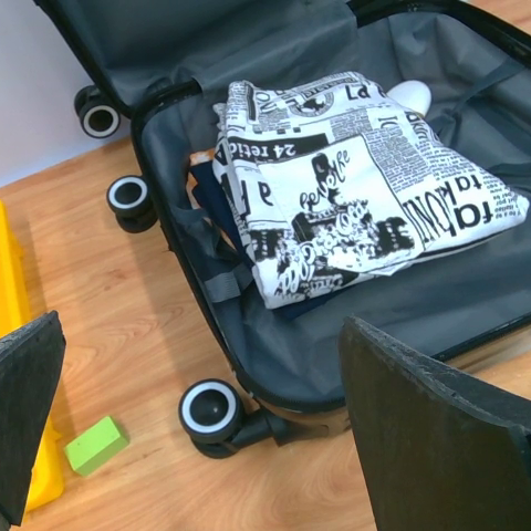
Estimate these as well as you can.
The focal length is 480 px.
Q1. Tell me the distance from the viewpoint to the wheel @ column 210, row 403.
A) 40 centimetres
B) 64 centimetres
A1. A)

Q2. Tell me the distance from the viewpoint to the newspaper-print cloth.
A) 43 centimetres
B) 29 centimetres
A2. A)

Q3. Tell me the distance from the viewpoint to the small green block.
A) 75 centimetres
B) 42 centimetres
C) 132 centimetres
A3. B)

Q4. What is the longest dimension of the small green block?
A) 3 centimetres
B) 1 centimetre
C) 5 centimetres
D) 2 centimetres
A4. C)

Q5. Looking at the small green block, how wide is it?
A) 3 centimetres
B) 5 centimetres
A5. A)

